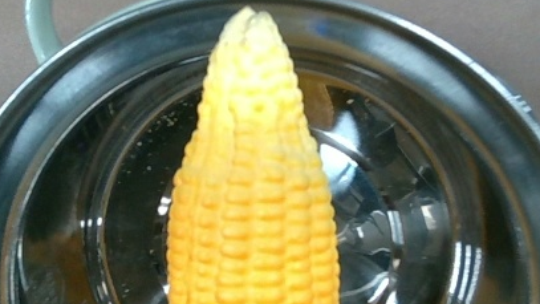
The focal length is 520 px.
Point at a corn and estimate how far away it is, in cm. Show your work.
Location: (251, 240)
Edges: (169, 250), (336, 250)
Apparent size = 336 − 169 = 167 px
Real size ≈ 4.0 cm
Depth = focal length × real size ÷ apparent size = 520 × 4.0 ÷ 167 = 12.5 cm
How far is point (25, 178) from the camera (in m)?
0.171
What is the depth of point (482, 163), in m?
0.154
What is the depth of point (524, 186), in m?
0.147
